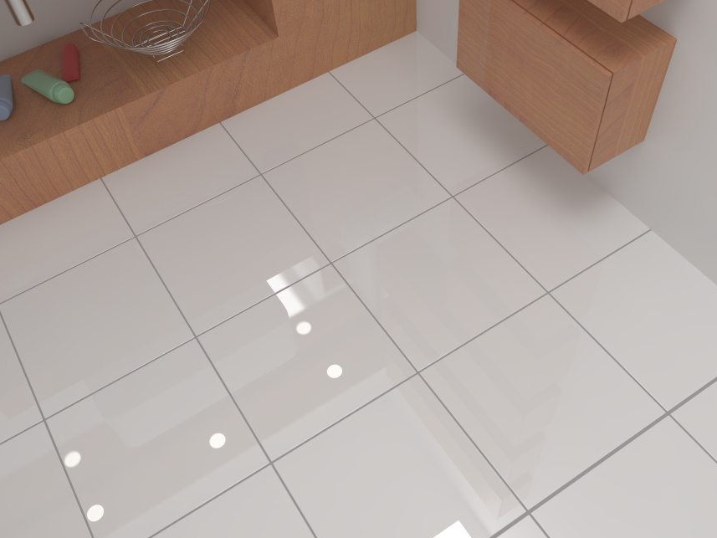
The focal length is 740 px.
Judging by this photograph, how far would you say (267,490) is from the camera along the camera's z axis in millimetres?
1344

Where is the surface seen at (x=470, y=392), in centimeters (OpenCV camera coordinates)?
(22, 24, 143)

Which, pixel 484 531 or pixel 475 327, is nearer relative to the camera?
pixel 484 531

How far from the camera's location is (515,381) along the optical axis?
144cm

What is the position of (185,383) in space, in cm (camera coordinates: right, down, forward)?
(-35, 23, 149)

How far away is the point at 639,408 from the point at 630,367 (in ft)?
0.28

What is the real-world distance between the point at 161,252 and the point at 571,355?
925 millimetres

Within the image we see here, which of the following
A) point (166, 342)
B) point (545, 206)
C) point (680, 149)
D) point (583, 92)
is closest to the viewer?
point (583, 92)

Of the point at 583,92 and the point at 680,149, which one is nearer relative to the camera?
the point at 583,92

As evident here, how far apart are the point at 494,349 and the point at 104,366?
80cm

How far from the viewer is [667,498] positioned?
50.6 inches

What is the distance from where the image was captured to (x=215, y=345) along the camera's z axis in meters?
1.54

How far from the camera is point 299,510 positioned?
1.32 meters

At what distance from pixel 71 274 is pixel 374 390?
0.75 metres

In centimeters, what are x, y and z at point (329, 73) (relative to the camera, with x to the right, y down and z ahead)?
(-8, -53, 203)

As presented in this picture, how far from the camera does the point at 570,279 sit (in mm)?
1571

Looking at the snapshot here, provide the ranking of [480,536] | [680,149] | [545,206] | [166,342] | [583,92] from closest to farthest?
[480,536] → [583,92] → [680,149] → [166,342] → [545,206]

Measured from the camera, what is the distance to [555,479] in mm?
1319

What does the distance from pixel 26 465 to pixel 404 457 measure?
72 centimetres

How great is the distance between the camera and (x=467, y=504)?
4.27 ft

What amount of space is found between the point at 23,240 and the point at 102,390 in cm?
48

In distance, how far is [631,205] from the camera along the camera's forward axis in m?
1.65

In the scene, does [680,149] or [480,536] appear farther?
[680,149]
